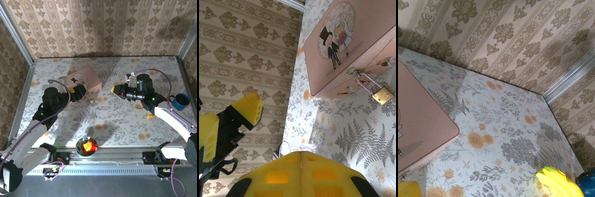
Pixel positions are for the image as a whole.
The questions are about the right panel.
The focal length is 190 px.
- Would lining up on the pink box near (400, 93) mean heading right?
A) No
B) Yes
- A
- Going 50 centimeters along the direction the fingers point: short of the pink box near (400, 93) still?
A) Yes
B) No
- B
